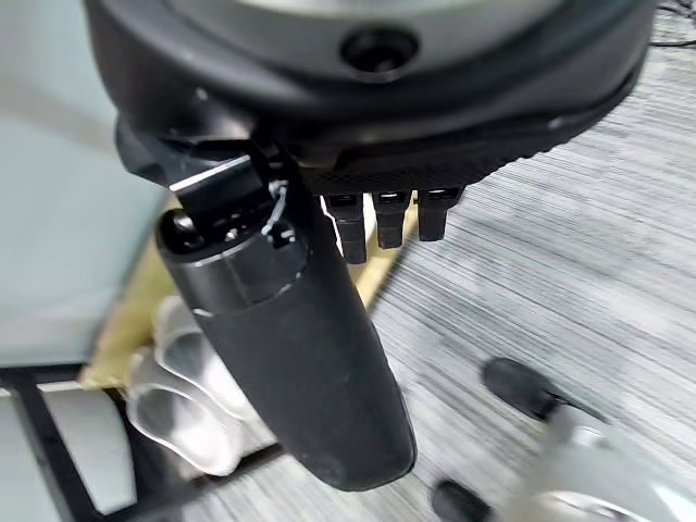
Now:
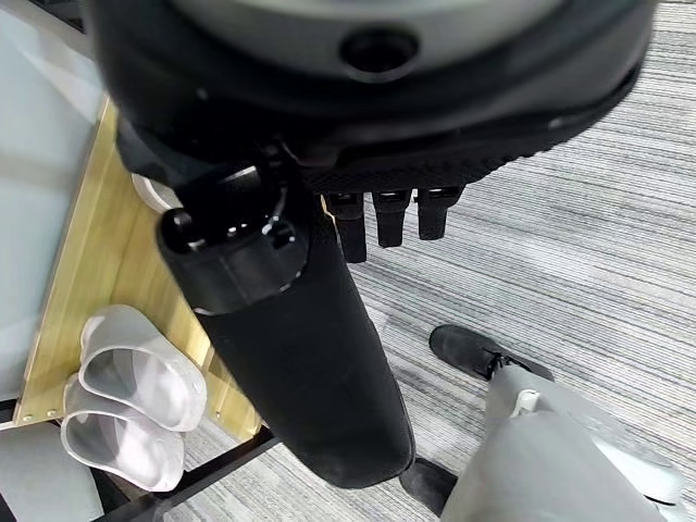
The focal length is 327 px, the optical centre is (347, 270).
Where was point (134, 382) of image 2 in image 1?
[204, 365]
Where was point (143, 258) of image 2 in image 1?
hidden
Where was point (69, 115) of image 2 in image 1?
hidden
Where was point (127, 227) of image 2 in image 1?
hidden
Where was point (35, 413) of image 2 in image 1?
[100, 379]
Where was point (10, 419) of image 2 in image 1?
[73, 379]
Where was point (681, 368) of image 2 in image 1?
out of view
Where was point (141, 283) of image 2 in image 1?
hidden
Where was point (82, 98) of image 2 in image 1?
hidden
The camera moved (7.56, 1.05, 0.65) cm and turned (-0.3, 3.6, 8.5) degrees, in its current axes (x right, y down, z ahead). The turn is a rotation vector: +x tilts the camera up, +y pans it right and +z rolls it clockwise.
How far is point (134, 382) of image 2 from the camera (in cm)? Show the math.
Match in image 1: (204, 365)
Lens distortion: small
With the camera's turn undone = (204, 365) rotated by (0.3, -3.6, -8.5) degrees = (195, 388)
Shift in x = 195 − 134 = 61 px
Pixels from centre = 195 − 347 = -152 px
Depth = (focal length × move right − pixels from centre × move ahead) ÷ shift = (327 × 7.56 − (-152) × 0.65) ÷ 61 = (2472.12 − (-98.8)) ÷ 61 = 2570.92 ÷ 61 = 42.1 cm
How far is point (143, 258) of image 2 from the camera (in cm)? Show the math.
Match in image 1: hidden, so can't triangulate
Estimated depth ≈ 48.1 cm
